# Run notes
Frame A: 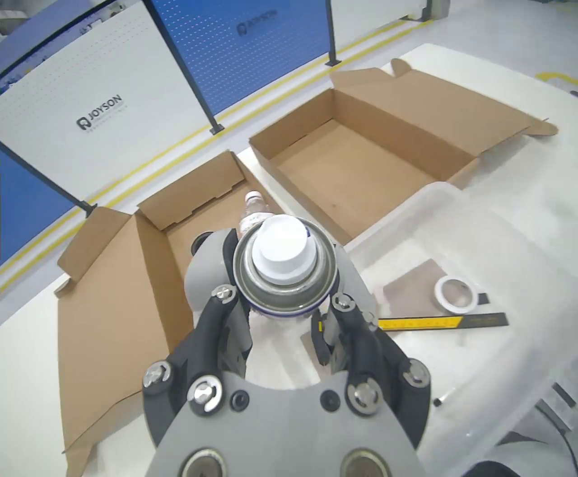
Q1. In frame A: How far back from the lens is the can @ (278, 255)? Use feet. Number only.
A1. 0.3

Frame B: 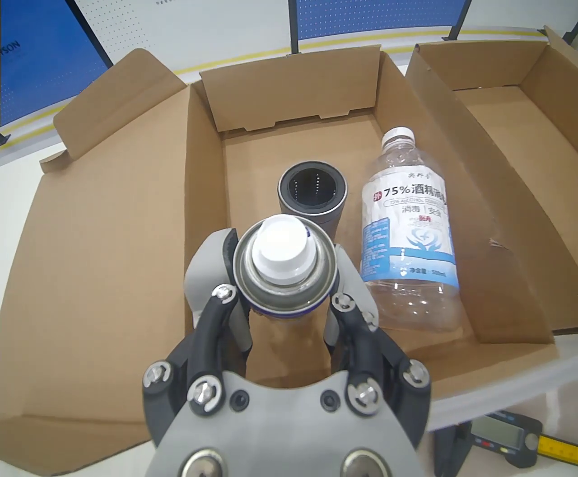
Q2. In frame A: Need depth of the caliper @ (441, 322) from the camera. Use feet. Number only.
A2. 0.8

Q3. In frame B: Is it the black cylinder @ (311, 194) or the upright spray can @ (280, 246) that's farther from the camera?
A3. black cylinder

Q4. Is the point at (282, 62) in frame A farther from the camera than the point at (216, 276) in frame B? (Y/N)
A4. Y

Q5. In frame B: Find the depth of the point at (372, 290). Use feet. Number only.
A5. 0.5

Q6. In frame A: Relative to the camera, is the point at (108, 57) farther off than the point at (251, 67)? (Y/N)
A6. N

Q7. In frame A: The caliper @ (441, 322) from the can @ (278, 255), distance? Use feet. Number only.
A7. 0.9

